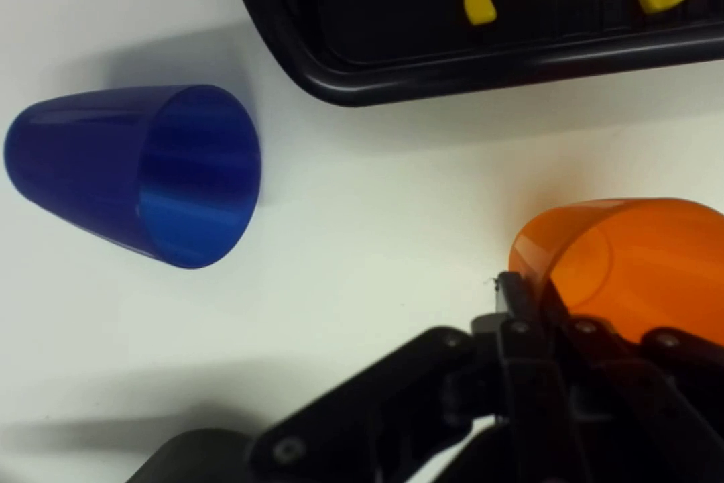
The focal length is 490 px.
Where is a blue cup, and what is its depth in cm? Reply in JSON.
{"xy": [88, 155], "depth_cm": 18.3}
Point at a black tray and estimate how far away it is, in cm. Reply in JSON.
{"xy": [470, 80], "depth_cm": 19.8}
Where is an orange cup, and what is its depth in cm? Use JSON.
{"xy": [690, 269], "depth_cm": 18.7}
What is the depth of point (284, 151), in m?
0.24
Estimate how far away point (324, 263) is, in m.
0.26
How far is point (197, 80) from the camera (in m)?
0.23
